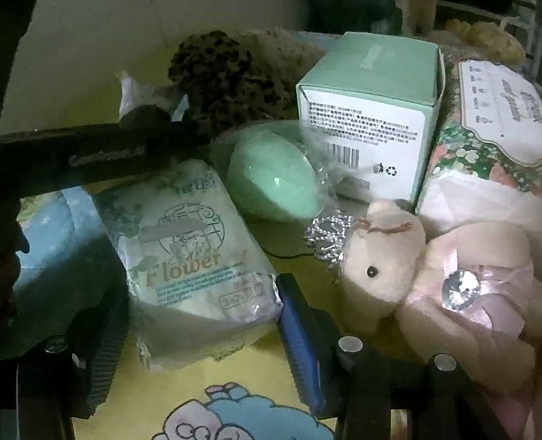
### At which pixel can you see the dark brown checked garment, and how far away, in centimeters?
not found

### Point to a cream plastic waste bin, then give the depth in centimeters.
not visible

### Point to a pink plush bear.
[427, 278]

